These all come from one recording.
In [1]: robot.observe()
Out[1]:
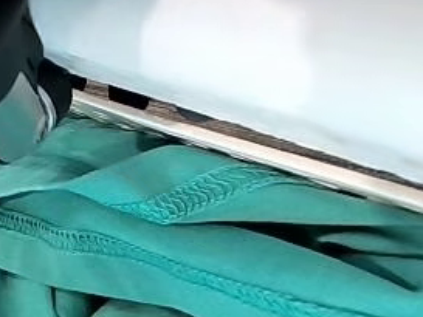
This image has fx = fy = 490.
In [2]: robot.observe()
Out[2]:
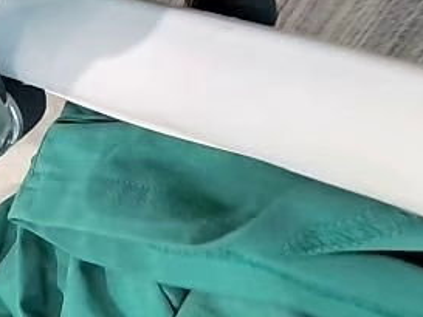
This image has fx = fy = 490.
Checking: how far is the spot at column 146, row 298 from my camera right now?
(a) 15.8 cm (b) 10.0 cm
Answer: a
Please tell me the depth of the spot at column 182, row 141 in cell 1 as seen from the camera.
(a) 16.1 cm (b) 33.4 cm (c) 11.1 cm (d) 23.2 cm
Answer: a
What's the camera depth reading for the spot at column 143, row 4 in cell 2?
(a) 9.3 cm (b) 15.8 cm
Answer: a
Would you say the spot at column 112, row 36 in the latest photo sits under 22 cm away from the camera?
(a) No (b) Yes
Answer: b
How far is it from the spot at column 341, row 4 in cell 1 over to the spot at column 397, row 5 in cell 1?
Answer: 0.8 cm
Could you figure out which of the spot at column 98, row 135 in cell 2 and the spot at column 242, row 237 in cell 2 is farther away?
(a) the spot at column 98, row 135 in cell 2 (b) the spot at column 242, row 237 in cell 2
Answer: a
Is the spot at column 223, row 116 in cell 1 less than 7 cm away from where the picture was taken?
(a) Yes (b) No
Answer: b
